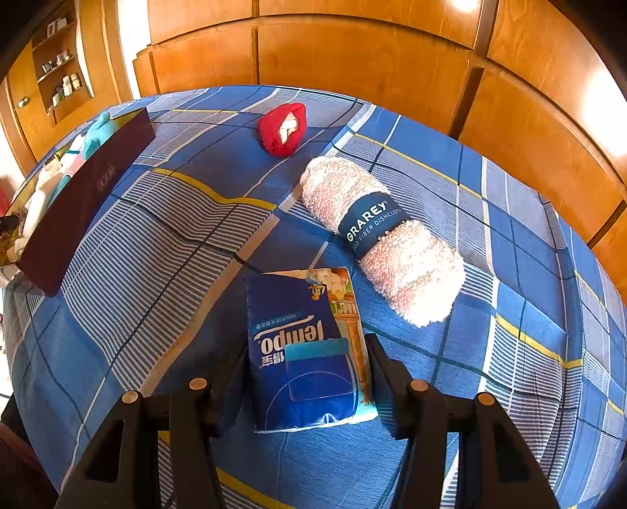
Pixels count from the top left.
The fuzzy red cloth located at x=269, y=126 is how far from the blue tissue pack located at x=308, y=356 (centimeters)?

19.8 centimeters

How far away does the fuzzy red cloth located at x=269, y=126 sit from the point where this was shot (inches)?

7.5 inches

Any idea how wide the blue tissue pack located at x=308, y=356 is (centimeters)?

4.9 centimeters

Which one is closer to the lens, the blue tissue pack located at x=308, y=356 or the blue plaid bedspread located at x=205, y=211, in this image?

The blue tissue pack

